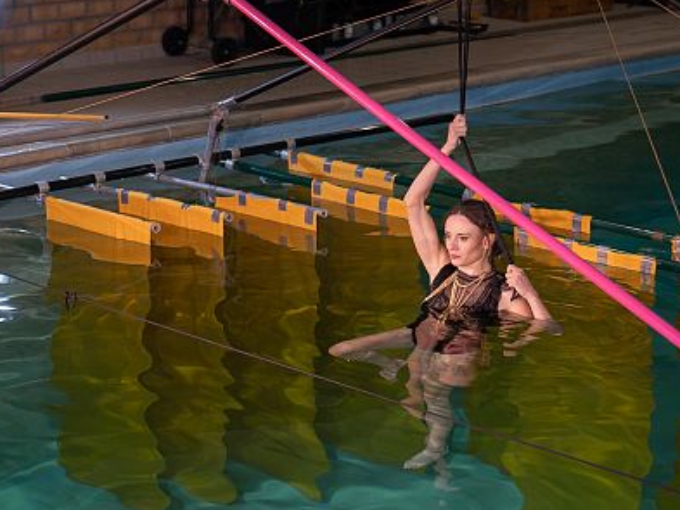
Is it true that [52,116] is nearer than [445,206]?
No

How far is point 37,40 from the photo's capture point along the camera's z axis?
49.7 ft

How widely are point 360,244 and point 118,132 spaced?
3040 mm

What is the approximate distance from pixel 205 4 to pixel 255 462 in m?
10.5

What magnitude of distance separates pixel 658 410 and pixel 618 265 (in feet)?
5.49

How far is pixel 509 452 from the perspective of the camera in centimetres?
679

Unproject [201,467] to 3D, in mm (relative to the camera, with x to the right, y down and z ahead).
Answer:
(-583, 898, 6577)

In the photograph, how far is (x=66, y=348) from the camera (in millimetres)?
8024

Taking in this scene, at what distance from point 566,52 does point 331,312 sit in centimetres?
832

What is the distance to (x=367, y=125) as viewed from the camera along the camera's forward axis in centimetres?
1353

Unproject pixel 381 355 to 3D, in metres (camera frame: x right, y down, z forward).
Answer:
(0.20, 0.50, 7.77)

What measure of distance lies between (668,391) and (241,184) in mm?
4699

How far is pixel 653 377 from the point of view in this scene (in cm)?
767

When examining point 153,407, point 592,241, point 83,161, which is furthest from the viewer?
point 83,161

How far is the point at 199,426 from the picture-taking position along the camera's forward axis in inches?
276

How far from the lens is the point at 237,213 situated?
10210 mm

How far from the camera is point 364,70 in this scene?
15143mm

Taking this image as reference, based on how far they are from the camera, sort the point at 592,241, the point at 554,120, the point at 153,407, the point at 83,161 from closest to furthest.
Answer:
the point at 153,407
the point at 592,241
the point at 83,161
the point at 554,120

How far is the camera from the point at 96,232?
10005 mm

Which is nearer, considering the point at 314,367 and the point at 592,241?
the point at 314,367

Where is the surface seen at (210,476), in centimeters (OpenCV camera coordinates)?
(-54, 92, 650)

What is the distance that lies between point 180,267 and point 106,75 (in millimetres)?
6029

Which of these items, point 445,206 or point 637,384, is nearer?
point 637,384
